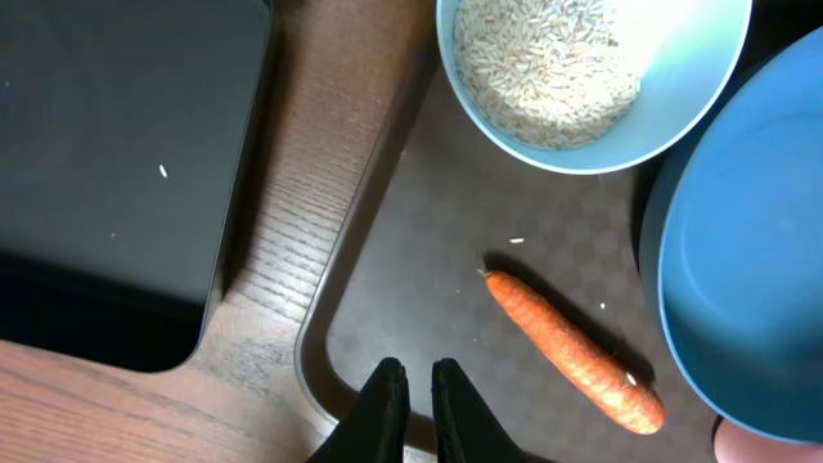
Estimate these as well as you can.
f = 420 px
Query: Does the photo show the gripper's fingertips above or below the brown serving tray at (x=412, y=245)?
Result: In the photo, the gripper's fingertips are below the brown serving tray at (x=412, y=245).
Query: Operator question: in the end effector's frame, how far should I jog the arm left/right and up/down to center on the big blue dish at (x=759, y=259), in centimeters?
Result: The gripper should go 19.2 cm right and 4.2 cm down.
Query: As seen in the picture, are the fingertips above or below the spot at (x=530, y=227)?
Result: In the picture, the fingertips are below the spot at (x=530, y=227).
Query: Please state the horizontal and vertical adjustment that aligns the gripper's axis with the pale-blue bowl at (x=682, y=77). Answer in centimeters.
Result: You'd move 11.5 cm right and 5.4 cm up.
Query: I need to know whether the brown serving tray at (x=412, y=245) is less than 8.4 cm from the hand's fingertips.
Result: Nope
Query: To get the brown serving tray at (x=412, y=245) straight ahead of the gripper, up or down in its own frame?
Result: Go down.
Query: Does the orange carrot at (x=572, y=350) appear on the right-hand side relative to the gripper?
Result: Yep
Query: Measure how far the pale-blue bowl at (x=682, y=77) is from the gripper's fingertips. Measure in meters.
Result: Approximately 0.173 m.
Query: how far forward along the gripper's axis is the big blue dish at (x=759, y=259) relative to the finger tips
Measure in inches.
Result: 5.1 in.
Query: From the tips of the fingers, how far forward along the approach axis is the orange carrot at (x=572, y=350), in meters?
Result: Something like 0.095 m.
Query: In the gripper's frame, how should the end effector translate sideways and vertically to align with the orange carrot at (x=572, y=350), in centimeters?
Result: To line the gripper up with the orange carrot at (x=572, y=350) in its own frame, it should move 8.2 cm right and 7.7 cm down.
